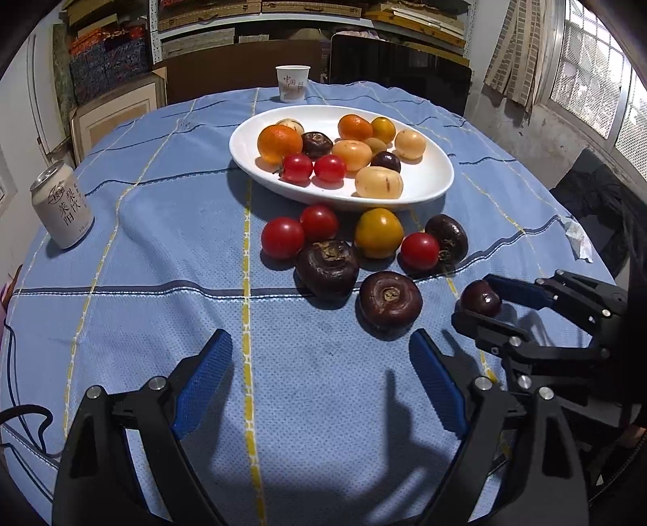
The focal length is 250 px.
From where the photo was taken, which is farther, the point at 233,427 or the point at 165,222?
the point at 165,222

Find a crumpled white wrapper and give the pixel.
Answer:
[578, 239]

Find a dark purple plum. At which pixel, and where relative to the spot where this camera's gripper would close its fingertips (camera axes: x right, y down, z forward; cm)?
[481, 298], offset (11.2, -1.3, 1.4)

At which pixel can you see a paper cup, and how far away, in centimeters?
(292,83), 41.1 centimeters

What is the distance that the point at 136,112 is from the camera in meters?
0.828

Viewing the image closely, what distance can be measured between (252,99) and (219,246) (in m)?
0.459

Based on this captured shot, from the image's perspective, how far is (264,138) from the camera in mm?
221

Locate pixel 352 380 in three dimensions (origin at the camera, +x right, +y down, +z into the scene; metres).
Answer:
(0.019, 0.066, 0.133)

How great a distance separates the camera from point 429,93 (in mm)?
1535

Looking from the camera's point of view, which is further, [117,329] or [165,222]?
[165,222]

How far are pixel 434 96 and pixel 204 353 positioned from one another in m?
2.189

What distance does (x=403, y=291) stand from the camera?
0.150 m

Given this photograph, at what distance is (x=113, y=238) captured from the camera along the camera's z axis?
18.8 cm

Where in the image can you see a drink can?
(63, 204)

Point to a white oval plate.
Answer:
(429,190)

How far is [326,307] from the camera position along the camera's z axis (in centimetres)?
16.5

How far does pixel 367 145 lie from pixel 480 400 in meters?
0.255

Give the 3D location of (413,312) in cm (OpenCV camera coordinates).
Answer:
(5.8, 2.8, 14.5)

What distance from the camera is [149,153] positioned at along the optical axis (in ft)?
0.980

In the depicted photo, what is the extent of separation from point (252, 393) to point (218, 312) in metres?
0.060

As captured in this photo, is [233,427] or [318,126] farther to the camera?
[318,126]

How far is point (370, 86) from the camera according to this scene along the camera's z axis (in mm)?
571

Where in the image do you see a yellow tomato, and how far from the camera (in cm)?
[378, 233], 17.1 cm
